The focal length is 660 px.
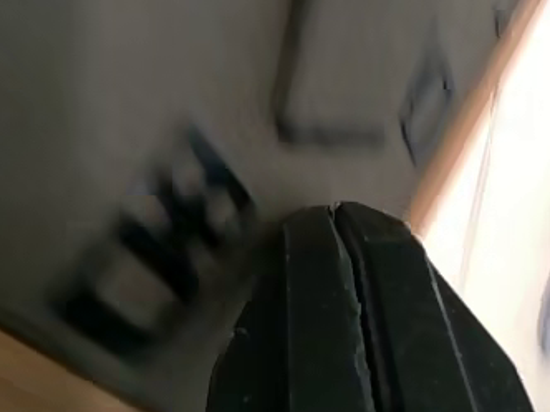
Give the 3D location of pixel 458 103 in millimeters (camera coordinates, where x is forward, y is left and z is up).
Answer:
(144, -41, 23)

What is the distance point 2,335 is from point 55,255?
0.01 m

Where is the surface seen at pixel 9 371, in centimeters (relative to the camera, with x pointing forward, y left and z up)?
(7.4, 3.0, -1.9)

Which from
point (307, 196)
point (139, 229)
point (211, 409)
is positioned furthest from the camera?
point (307, 196)

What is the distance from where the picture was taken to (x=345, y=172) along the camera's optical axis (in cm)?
11.2

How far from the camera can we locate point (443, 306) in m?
0.07

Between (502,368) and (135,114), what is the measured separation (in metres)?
0.05

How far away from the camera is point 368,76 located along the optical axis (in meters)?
0.11

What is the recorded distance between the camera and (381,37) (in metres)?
0.11

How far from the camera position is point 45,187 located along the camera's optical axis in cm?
7.1

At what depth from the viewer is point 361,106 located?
0.357 feet

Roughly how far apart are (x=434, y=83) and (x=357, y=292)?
0.234 feet

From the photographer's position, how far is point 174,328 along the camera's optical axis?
0.09 meters

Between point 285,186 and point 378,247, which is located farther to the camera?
point 285,186

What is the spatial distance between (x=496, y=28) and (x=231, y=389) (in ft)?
0.39

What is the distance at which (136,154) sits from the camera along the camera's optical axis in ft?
0.26

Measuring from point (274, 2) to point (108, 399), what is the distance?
0.06m

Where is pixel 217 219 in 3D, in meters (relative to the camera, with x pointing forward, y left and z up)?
(0.093, 0.008, -0.002)

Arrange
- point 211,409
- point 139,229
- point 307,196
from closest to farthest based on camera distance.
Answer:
point 211,409 < point 139,229 < point 307,196

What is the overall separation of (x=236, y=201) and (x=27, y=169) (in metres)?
0.03

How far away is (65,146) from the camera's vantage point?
0.234 feet

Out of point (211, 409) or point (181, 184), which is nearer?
point (211, 409)
